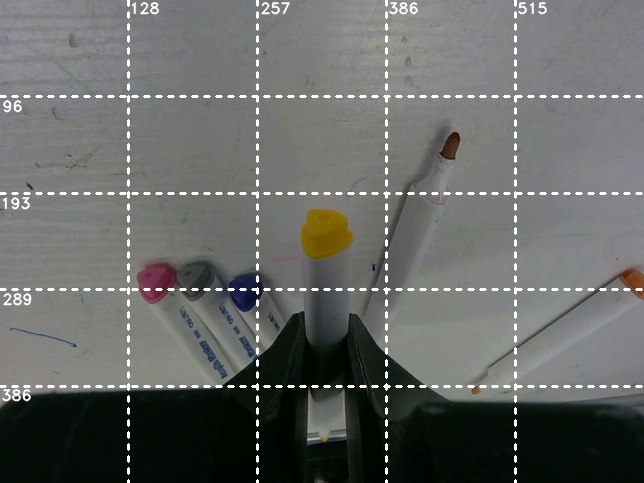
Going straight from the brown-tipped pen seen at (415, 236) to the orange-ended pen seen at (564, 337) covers 12 centimetres.
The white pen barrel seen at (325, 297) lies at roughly 10 centimetres from the camera.
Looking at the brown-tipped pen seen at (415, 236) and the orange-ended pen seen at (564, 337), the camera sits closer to the brown-tipped pen.
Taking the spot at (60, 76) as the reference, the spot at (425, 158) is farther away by 3 centimetres.
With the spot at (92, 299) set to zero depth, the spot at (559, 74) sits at -4 centimetres.
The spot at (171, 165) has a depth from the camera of 11 centimetres.
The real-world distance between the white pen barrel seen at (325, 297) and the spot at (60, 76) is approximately 8 centimetres.
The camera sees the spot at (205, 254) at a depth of 14 centimetres.
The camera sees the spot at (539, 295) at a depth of 18 centimetres.
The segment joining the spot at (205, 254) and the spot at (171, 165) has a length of 4 centimetres.
